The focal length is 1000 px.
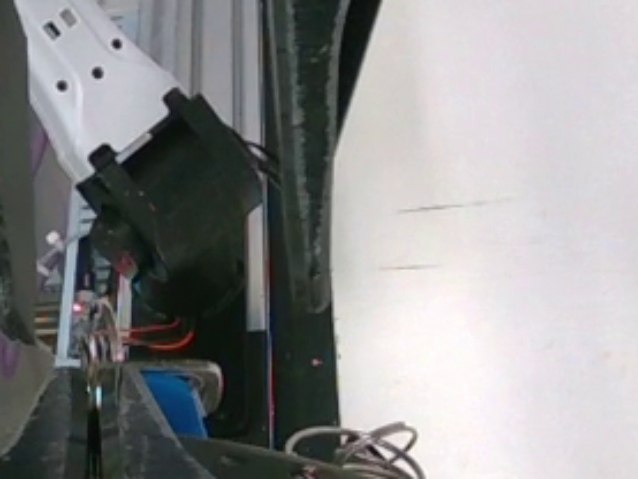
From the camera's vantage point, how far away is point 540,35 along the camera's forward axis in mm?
696

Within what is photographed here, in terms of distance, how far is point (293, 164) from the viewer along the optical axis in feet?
0.51

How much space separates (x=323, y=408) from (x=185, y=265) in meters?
0.11

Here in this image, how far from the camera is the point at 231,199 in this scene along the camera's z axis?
20.94 inches

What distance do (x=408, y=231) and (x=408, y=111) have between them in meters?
0.10

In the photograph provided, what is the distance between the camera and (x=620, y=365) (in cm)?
56.0

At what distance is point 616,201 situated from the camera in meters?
0.62

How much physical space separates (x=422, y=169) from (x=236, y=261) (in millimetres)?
131

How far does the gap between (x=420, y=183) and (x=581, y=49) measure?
143mm

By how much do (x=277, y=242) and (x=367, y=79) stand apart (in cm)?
13.9

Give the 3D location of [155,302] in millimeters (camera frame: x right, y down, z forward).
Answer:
(-98, 38, 583)

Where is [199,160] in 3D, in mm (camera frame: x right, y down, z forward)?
(-64, -41, 519)

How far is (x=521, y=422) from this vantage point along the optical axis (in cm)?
54.6

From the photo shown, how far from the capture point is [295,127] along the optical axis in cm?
15.2

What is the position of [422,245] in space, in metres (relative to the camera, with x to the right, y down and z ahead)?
(0.057, 0.004, 0.612)

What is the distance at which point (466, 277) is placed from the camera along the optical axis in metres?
0.60

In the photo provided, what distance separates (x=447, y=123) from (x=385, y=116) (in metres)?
0.04

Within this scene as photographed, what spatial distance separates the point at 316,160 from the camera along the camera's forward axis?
0.15 meters
